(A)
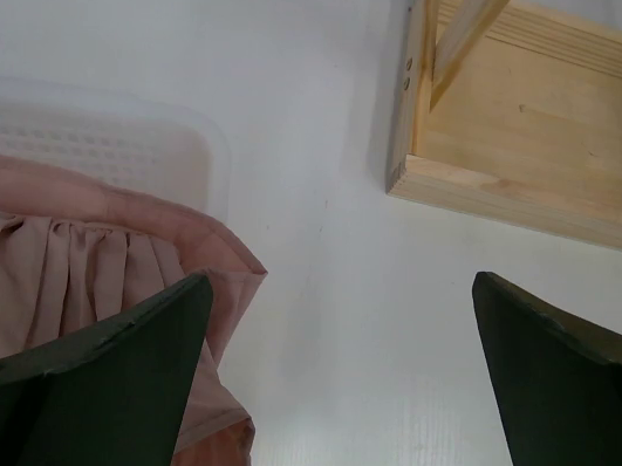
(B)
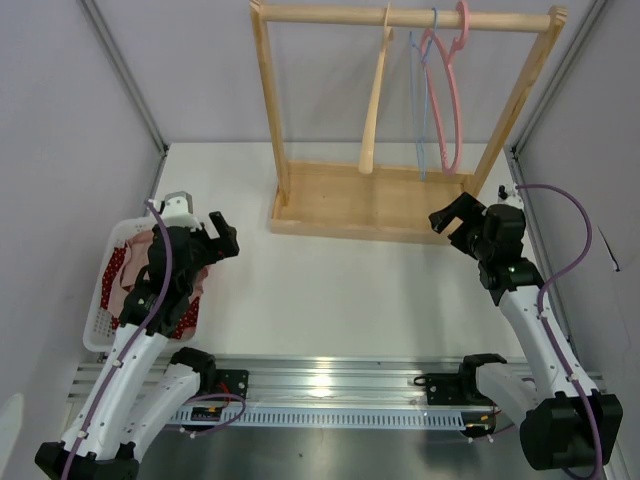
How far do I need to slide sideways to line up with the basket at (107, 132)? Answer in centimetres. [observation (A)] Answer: left: 17cm
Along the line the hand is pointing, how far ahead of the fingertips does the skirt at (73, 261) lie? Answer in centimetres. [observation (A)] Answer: 6cm
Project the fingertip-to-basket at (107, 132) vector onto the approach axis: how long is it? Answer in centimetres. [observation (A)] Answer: 19cm
